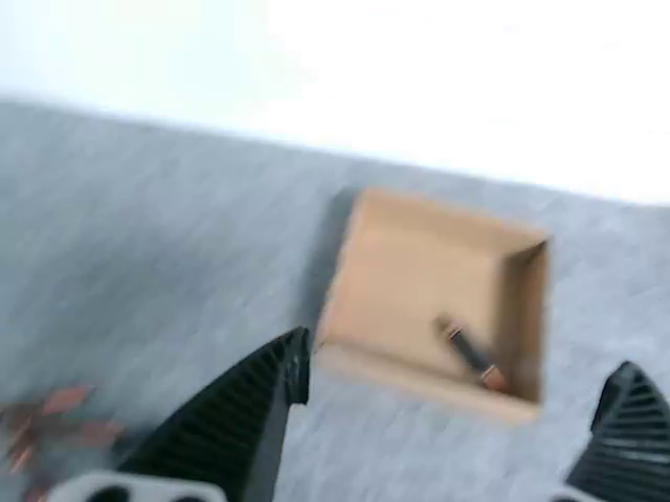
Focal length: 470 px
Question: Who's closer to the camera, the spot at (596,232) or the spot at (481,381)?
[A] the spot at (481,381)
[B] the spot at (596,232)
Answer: [A] the spot at (481,381)

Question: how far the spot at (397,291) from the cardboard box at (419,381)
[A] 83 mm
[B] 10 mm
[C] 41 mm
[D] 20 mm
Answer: [A] 83 mm

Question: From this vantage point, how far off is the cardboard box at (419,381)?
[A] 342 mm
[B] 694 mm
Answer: [A] 342 mm

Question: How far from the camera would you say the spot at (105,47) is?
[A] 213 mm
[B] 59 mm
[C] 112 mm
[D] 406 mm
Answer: [D] 406 mm

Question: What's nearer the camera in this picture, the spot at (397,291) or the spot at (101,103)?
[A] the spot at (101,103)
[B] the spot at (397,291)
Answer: [B] the spot at (397,291)

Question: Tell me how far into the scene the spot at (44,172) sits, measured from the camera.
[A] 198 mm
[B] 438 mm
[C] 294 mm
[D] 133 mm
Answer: [B] 438 mm

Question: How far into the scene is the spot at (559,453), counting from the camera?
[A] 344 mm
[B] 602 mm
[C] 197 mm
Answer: [A] 344 mm

